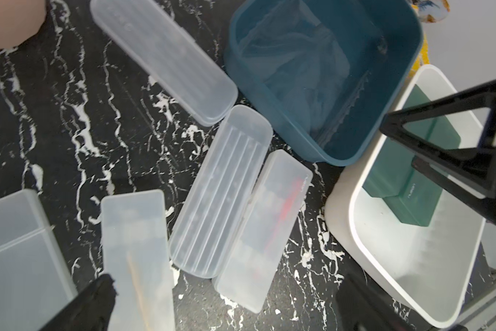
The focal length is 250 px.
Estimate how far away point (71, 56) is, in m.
0.299
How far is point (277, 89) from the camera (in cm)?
39.1
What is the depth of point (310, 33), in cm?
43.5
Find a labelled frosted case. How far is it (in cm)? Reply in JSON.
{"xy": [135, 22], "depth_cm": 31.9}
